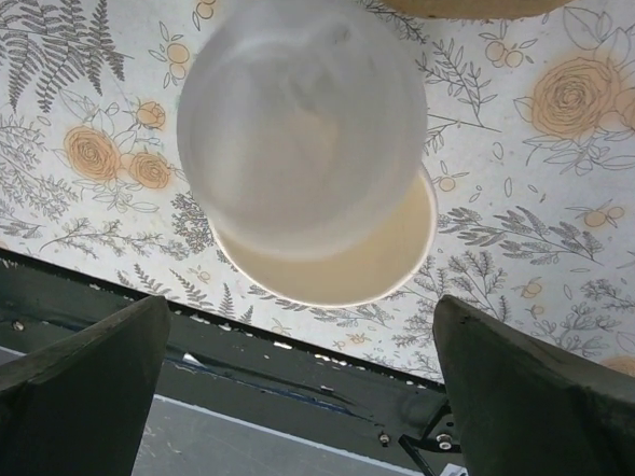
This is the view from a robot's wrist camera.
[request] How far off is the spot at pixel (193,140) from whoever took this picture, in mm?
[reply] 164 mm
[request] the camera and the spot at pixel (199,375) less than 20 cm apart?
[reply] no
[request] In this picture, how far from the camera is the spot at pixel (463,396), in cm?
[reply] 12.1 cm
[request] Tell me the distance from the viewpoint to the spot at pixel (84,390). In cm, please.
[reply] 9.1 cm
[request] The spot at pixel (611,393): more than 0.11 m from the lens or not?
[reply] no
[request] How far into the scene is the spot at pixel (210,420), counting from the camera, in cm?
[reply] 45.8 cm
